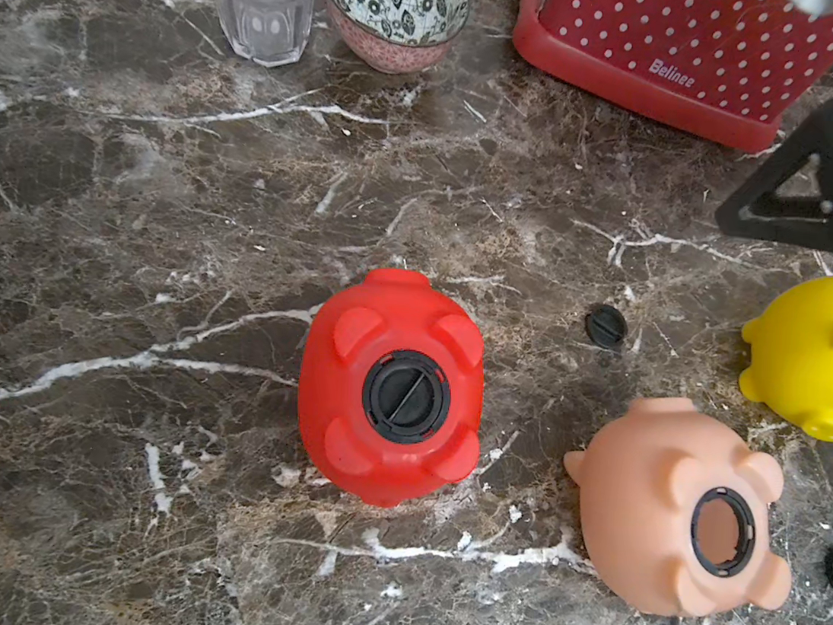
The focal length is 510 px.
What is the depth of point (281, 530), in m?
0.306
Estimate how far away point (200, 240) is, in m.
0.349
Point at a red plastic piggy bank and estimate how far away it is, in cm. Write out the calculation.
Location: (389, 397)
Edge pixels: (299, 382), (482, 393)
Size in pixels = sqrt((482 - 299)^2 + (393 - 382)^2) = 183 px
Real size: about 9.2 cm
Distance from the camera = focal length * real size / size in pixels = 510 * 9.2 / 183 = 25.6 cm
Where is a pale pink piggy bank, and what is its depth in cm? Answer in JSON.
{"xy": [678, 492], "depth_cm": 26.8}
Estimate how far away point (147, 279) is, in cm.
33.1
